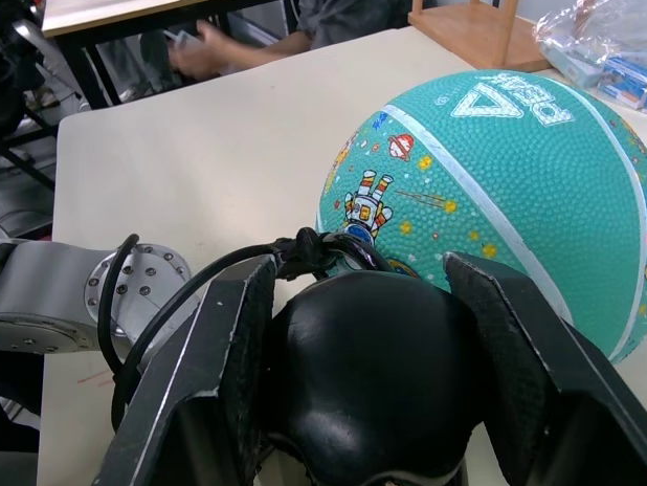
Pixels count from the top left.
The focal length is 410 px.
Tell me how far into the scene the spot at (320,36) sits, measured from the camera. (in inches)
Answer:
That's 41.5 inches.
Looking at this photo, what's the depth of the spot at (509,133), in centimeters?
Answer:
It's 16.1 centimeters away.
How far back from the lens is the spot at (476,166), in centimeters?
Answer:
I'd estimate 15.8 centimeters.
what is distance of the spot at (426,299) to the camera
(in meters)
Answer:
The spot at (426,299) sits about 0.081 meters away.
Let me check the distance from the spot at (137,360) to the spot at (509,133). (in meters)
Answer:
The distance is about 0.197 meters.
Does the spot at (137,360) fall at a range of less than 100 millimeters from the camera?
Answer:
No
